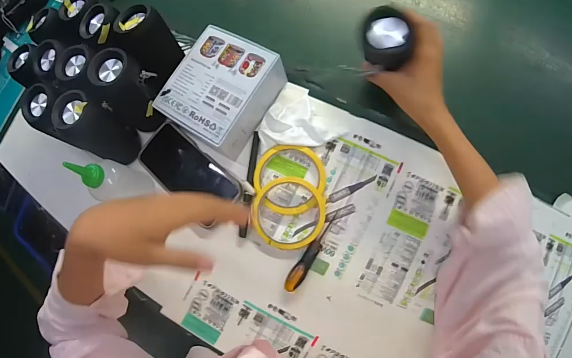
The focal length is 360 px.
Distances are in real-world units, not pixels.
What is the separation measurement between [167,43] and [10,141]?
1.414 ft

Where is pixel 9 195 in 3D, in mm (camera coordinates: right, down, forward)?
(-1020, 98, 1024)

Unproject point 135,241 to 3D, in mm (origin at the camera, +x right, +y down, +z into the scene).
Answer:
(-115, 51, 254)

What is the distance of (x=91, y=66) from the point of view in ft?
1.24

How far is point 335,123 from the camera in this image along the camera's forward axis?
47.7 centimetres

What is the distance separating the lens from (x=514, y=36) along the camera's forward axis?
0.47 meters

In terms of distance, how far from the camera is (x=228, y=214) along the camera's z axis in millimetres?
292

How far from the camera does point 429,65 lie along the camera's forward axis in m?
0.36

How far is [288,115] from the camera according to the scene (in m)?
0.48

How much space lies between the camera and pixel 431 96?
0.36 metres

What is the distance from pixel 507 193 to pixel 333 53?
32.7 cm

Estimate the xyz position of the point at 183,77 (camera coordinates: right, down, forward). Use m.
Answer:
(-0.137, -0.134, 0.447)

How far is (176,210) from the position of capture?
26.6 centimetres

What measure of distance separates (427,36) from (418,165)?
174 millimetres

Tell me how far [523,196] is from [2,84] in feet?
3.28

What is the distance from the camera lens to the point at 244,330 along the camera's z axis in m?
0.44
